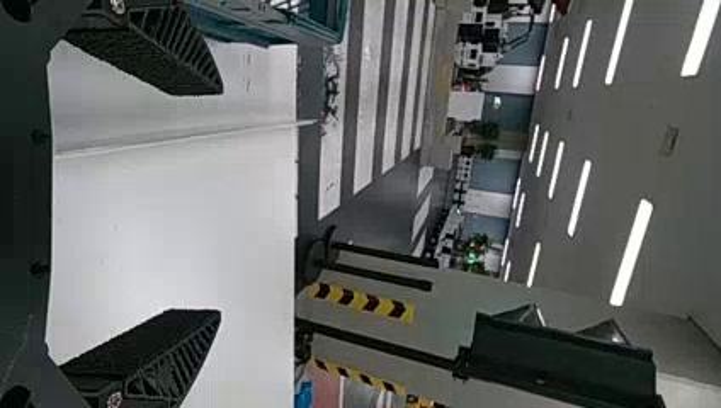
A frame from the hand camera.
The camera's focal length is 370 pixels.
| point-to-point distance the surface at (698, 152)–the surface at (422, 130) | 4.0 m. |
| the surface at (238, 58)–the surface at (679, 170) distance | 3.9 m. |
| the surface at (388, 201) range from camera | 4.9 m. |
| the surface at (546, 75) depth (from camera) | 11.9 m. |
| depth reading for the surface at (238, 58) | 0.5 m. |
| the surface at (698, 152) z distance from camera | 2.9 m. |
